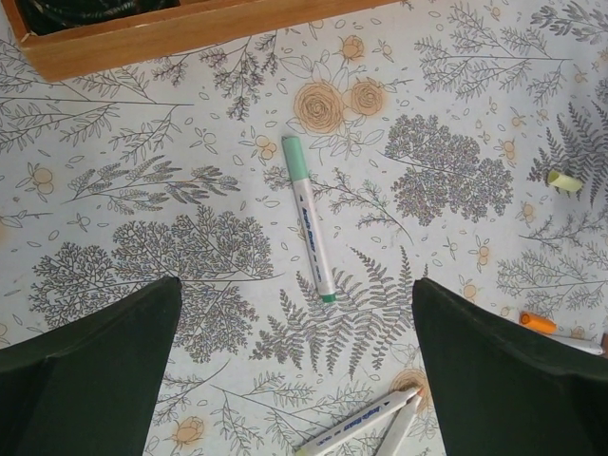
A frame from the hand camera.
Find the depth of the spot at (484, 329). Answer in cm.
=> 9.4
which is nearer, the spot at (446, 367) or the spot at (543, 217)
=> spot at (446, 367)
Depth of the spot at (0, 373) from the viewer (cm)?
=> 6.3
